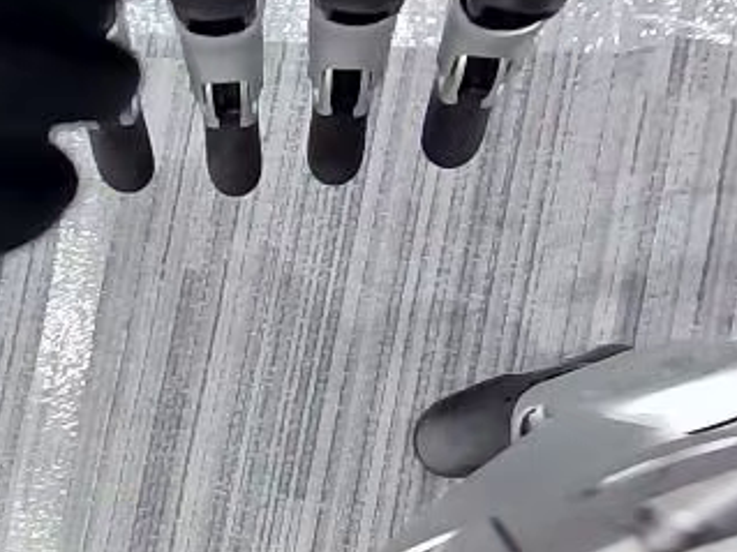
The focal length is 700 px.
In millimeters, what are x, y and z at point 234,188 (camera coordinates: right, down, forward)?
(-34, -23, 178)

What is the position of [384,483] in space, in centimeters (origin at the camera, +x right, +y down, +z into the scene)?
(1.2, 17.9, 61.3)

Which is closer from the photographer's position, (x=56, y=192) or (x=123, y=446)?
(x=56, y=192)

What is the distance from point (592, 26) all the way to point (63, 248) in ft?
1.721

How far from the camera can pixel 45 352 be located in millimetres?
649

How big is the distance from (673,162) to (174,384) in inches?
18.30

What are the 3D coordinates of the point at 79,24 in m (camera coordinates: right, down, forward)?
(-0.025, -0.022, 0.057)

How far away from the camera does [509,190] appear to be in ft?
2.120

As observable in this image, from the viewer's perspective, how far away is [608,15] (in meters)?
0.663

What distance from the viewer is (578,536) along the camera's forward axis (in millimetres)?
158

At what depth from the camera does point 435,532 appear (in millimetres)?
199

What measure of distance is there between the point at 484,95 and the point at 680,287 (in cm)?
52.3

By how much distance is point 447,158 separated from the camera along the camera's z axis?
0.174 meters

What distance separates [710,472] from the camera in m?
0.158

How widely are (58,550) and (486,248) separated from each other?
19.18 inches

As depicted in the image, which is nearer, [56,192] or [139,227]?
[56,192]

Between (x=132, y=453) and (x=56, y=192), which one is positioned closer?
(x=56, y=192)

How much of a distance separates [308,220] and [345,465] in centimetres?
22.2

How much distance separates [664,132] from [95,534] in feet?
2.009

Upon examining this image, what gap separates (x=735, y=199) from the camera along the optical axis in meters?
0.636

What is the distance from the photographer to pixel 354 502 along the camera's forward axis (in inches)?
24.08
